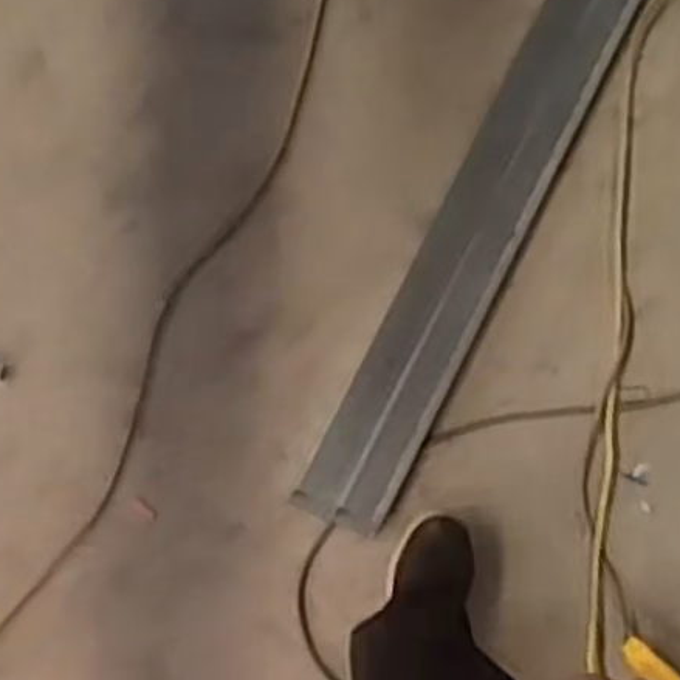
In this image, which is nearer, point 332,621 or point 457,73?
point 332,621

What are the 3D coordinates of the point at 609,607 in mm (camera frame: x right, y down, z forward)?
(358, 359, 1424)

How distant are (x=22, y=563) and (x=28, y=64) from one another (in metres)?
0.692

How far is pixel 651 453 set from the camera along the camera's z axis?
58.64 inches

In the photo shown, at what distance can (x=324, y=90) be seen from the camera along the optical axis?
1.529 meters

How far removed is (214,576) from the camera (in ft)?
4.405

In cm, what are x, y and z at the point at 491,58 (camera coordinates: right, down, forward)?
(20.8, -39.0, 157.1)

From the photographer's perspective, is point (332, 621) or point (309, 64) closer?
point (332, 621)

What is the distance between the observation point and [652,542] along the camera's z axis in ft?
4.779

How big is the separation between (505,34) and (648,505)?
0.688 metres

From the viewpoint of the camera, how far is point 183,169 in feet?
4.839

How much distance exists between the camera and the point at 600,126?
1591 millimetres

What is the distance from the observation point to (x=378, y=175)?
1.490 metres

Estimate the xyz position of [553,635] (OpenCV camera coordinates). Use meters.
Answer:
(0.280, 0.389, 1.391)

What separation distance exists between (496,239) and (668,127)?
328 mm

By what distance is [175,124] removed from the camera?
4.891ft

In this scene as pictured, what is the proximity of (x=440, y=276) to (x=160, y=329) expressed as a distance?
1.254 ft

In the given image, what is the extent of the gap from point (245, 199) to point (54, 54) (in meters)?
0.341

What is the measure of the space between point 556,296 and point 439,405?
0.226 meters

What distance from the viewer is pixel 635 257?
154.8 cm
